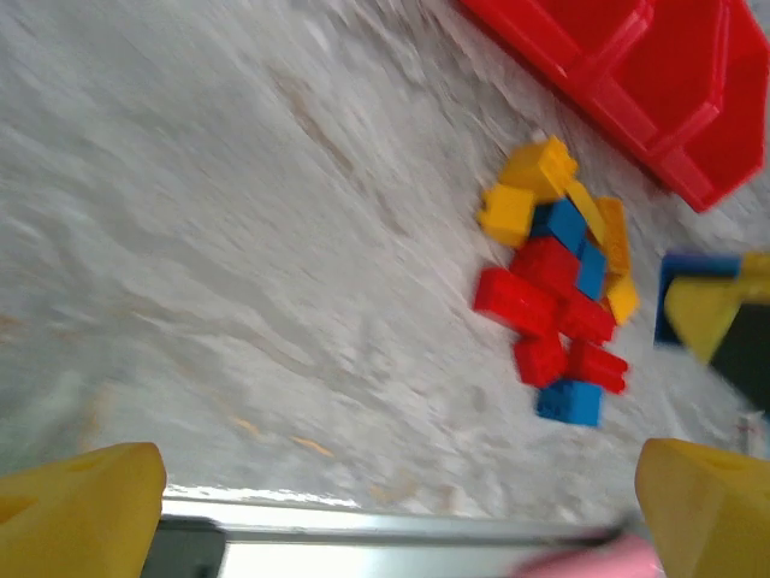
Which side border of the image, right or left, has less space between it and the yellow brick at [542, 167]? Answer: right
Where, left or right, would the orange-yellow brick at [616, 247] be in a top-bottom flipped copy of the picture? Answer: right
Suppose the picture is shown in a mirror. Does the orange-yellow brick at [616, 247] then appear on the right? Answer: no
